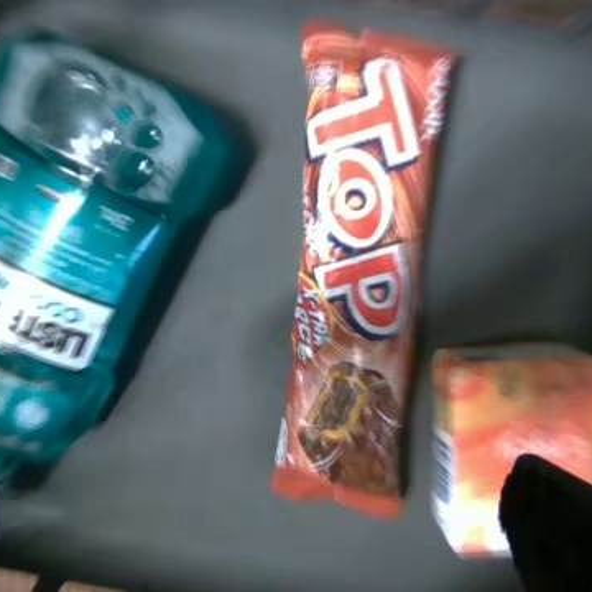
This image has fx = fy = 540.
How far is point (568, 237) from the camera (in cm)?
19.9
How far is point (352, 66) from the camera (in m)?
0.185
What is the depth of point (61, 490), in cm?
22.4
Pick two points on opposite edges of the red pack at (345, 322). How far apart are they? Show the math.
Real span ≈ 17.5 cm
Opposite edges: (325, 497), (380, 35)
Span in the image = √((380 − 325)² + (497 − 35)²) = 465 px
